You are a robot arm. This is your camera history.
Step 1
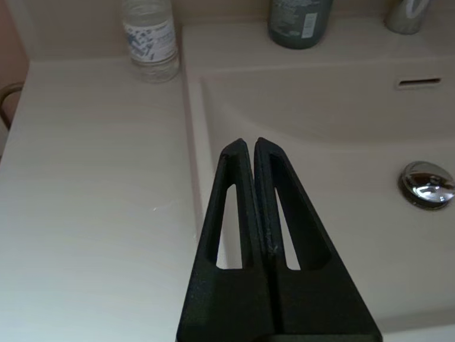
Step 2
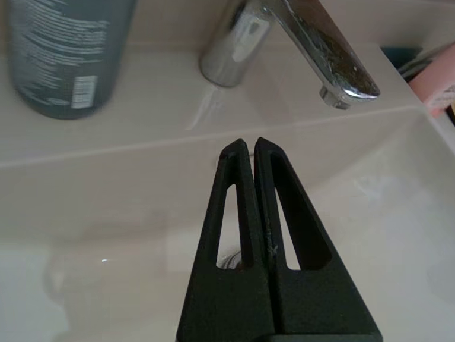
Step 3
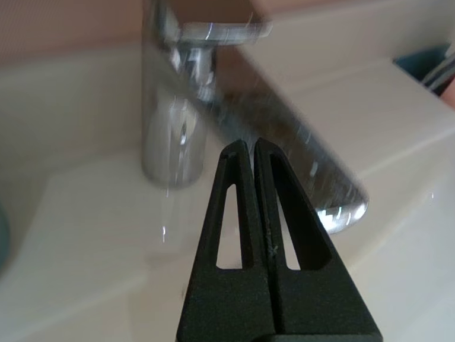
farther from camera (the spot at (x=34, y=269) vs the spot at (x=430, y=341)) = the spot at (x=430, y=341)
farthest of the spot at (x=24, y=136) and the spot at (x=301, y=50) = the spot at (x=301, y=50)
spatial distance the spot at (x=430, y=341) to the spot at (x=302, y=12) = 317mm
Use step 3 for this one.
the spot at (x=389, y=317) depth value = 347mm
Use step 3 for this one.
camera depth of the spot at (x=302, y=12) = 361mm
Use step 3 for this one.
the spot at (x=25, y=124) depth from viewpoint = 268mm
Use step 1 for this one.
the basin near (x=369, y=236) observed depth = 480mm
